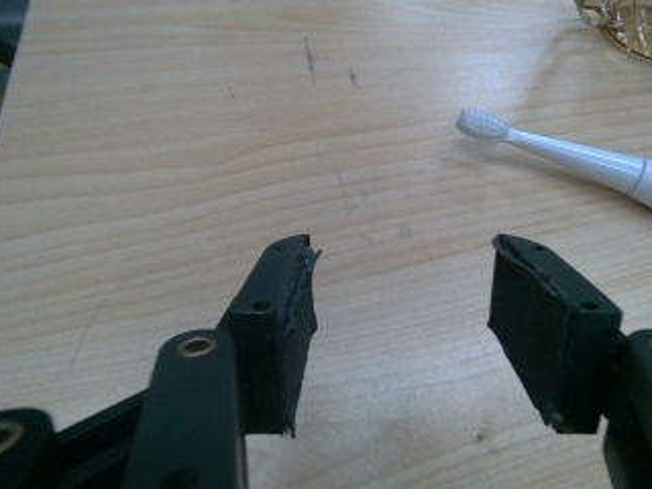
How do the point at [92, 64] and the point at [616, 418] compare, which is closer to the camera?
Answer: The point at [616, 418].
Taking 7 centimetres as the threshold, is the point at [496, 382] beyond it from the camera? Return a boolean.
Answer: True
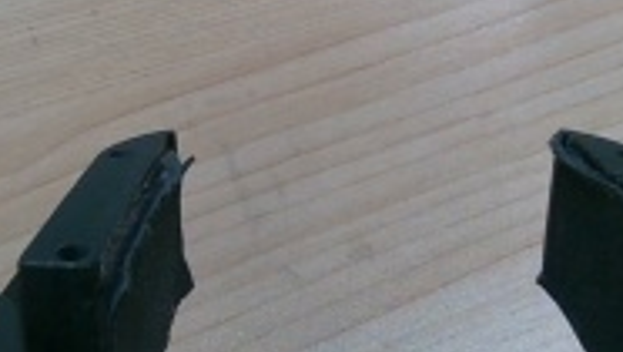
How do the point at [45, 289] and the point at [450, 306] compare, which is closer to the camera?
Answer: The point at [45, 289].
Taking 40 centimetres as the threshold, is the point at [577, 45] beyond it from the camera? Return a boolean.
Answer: False
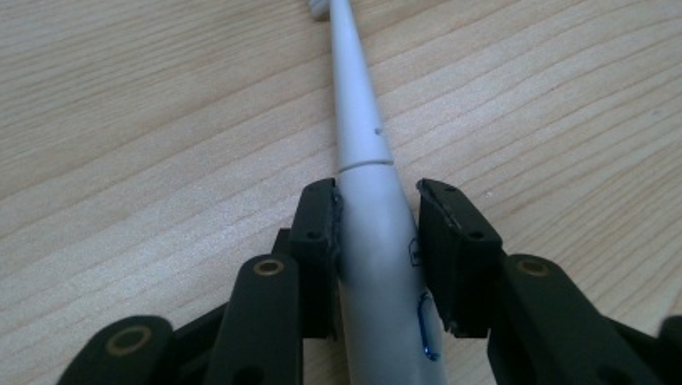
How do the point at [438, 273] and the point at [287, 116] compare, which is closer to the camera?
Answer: The point at [438, 273].
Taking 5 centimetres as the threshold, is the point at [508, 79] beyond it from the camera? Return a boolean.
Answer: True
